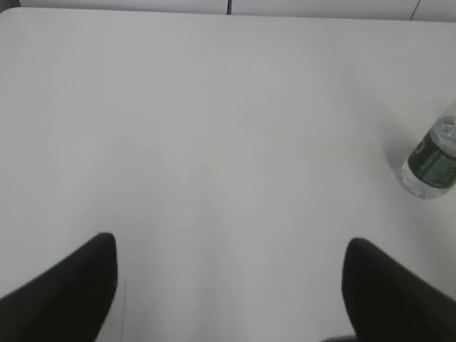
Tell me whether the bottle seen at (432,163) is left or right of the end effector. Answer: My answer: right.
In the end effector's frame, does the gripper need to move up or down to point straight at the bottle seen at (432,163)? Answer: Shift down.
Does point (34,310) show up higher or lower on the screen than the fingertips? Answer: In the image, point (34,310) appears lower than the fingertips.
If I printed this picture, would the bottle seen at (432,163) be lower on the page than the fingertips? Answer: No.
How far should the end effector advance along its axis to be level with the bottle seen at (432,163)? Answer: 10.7 in ahead.
